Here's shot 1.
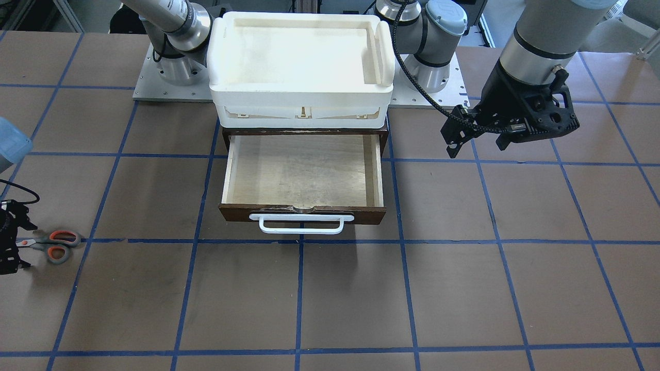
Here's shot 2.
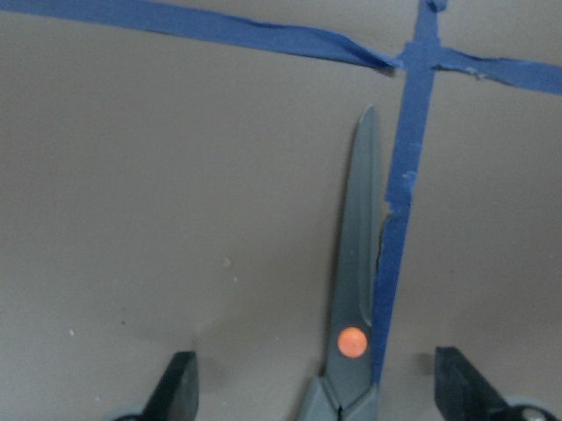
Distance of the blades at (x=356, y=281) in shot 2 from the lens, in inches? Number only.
5.6
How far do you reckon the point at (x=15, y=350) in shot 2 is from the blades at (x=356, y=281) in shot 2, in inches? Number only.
4.8
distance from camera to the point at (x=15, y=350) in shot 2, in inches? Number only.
5.6
